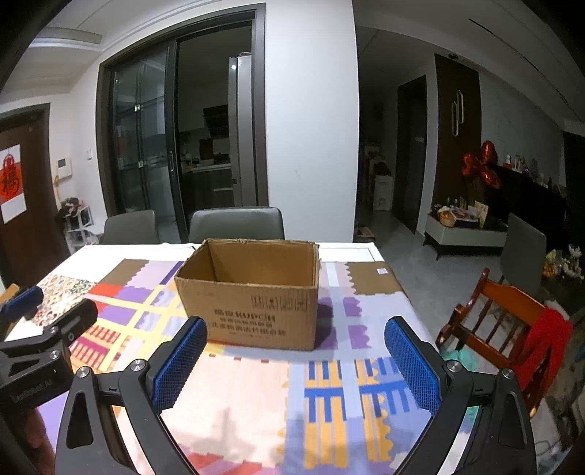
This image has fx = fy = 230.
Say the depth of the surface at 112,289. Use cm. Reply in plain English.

In camera coordinates, the surface at 112,289 has a depth of 52 cm.

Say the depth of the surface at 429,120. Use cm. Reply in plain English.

In camera coordinates, the surface at 429,120 has a depth of 190 cm.

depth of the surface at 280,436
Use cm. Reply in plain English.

The surface at 280,436 is at a depth of 23 cm.

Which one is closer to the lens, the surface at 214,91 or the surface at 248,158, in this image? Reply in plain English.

Depth-wise, of the surface at 214,91 and the surface at 248,158, the nearer is the surface at 248,158.

